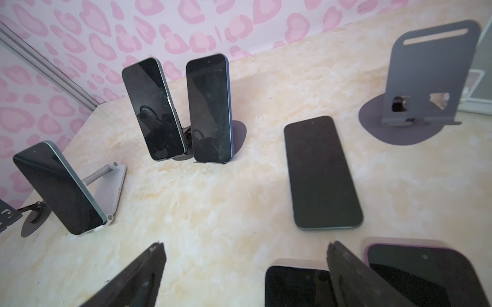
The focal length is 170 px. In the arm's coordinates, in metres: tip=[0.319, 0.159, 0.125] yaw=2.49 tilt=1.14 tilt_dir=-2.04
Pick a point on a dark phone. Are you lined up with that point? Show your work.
Dark phone: pixel (325, 200)
Spot straight below the gripper: (281, 269)
Offset right in the image ≈ 0.058 m
Offset up in the image ≈ 0.061 m
Image right, in the arm's axes = (cos(yaw), sin(yaw)) = (cos(2.49), sin(2.49)) = (-0.795, 0.606)
Image up, in the arm's axes = (-sin(yaw), cos(yaw)) = (-0.606, -0.795)
Move = offset right · image right + offset up · image up = 0.058 · (-0.795, 0.606) + 0.061 · (-0.606, -0.795) = (-0.083, -0.013) m
Target = tip + move = (0.319, 0.159) + (-0.083, -0.013) = (0.236, 0.146) m
Length of the move = √((-0.083)² + (-0.013)²) = 0.084 m
Lined up (within 0.02 m)? 0.084 ≥ 0.02, so no
